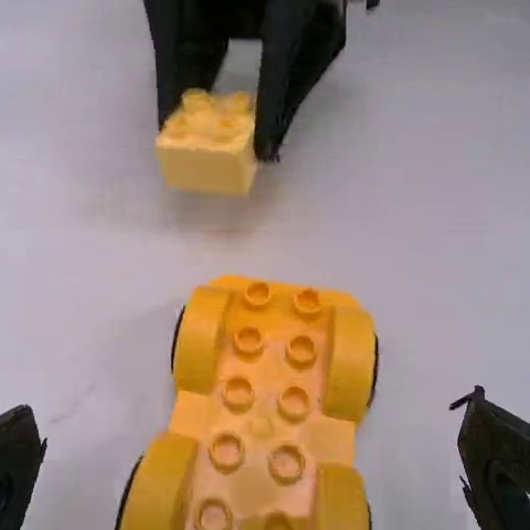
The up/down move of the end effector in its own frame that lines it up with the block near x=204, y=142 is 0.05 m up.
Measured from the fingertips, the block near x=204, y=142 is 0.10 m away.
